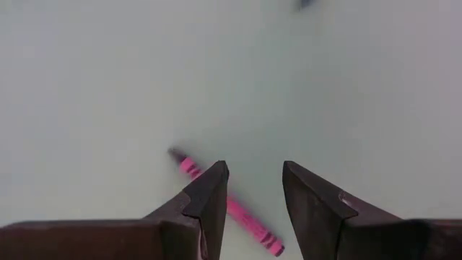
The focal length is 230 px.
(1) State the distance between the gripper fingertips and the pink crayon seen at (240, 214). Roughly is fine.
Solution: ~6 centimeters.
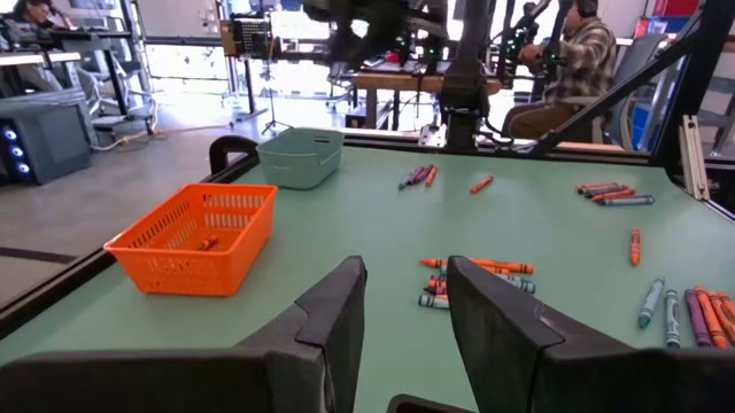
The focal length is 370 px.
(2) State the distance between the gripper fingertips and the orange-red crayon seen at (708, 311). Roughly is fine.
Solution: ~38 centimeters.
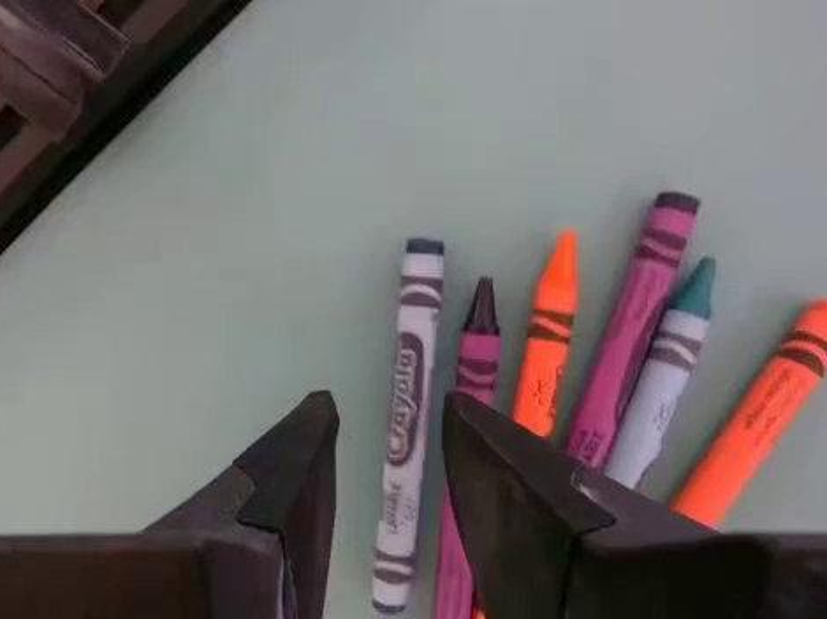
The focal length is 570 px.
(3) State the distance between the gripper fingertips and the thin orange-red crayon seen at (785, 384). Roughly is fine.
Solution: ~9 centimeters.
